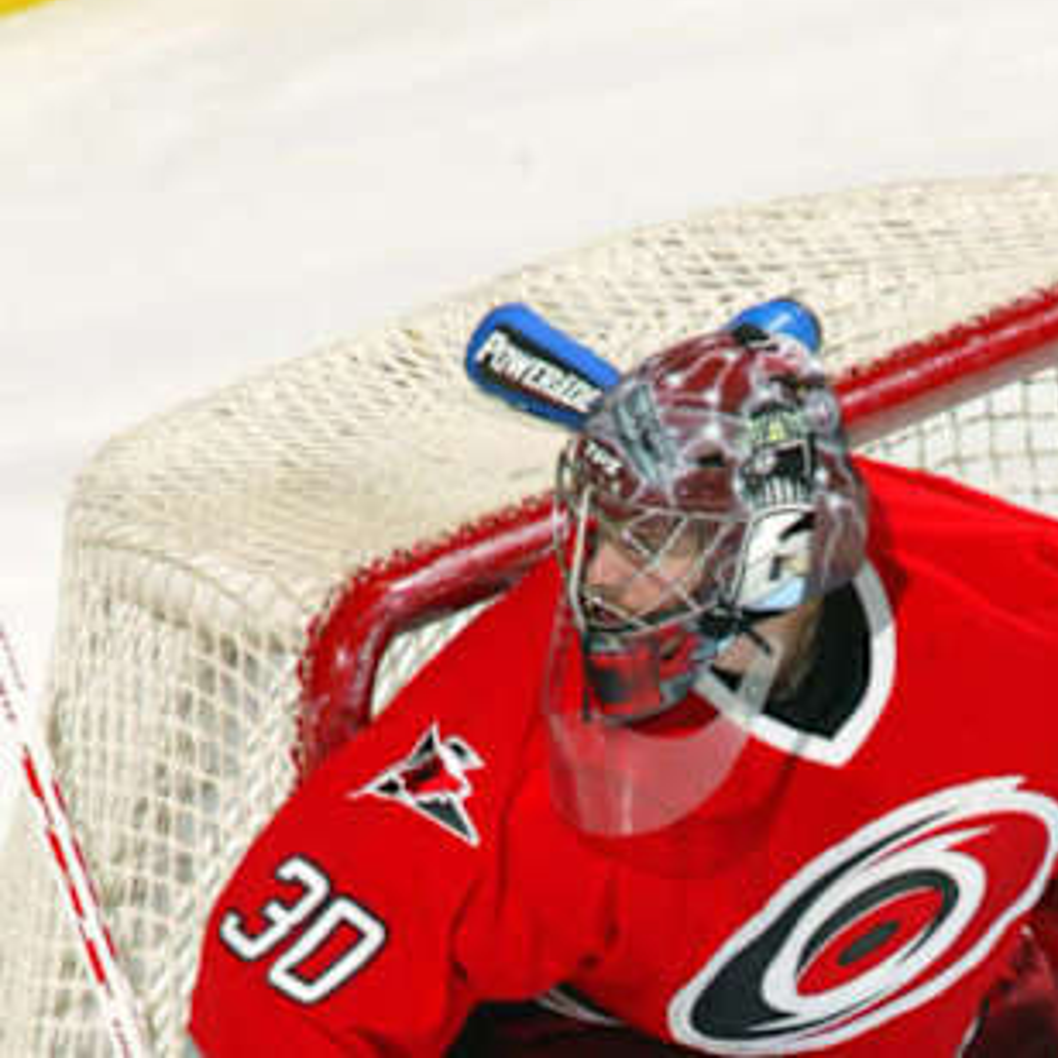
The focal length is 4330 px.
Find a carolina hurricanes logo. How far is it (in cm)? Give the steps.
Location: (434, 781)
Edge pixels: (393, 764), (479, 836)
Span in the image = √((479 - 393)² + (836 - 764)²) = 112 px
Actual span ≈ 8.7 cm
Depth = focal length · actual span / span in the image = 4330 · 8.7 / 112 = 336.3 cm
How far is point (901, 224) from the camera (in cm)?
418.6
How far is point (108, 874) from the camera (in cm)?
375.1
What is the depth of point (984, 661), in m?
3.465
